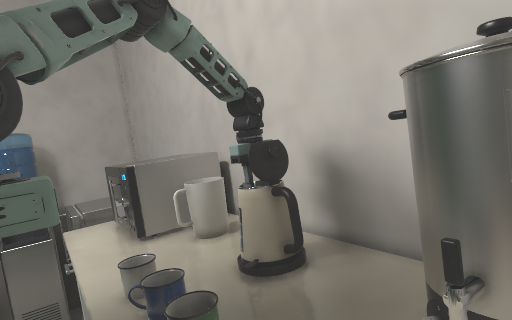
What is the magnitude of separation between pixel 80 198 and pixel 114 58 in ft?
3.88

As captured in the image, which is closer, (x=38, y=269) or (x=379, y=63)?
(x=379, y=63)

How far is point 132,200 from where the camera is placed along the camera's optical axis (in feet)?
4.17

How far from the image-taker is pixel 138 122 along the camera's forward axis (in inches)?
104.89

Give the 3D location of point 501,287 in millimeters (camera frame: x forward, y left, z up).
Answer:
(370, -268, -139)

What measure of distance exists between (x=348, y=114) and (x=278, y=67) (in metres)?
0.33

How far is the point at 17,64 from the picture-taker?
1.339 feet

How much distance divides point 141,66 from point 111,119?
69.0 centimetres

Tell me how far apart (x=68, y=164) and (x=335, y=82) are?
2.42 m

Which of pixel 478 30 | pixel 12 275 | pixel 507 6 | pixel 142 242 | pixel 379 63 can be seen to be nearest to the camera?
pixel 478 30

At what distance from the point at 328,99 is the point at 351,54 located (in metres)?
0.14

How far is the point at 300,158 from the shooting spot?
1.09m

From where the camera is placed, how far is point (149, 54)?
216.9 cm

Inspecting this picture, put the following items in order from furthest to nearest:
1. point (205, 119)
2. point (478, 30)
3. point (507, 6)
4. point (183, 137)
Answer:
point (183, 137)
point (205, 119)
point (507, 6)
point (478, 30)

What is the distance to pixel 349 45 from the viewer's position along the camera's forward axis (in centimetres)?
85.4

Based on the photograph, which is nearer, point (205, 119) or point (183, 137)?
point (205, 119)

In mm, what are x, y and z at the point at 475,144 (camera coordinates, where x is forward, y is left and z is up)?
(366, -237, 17)

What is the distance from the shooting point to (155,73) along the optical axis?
6.994 feet

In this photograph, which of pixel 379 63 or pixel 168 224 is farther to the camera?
pixel 168 224

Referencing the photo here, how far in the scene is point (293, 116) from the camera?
1.08m

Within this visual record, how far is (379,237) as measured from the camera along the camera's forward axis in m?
0.87

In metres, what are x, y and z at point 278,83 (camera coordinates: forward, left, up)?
(1.117, -0.074, 0.252)

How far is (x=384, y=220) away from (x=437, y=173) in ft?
1.55
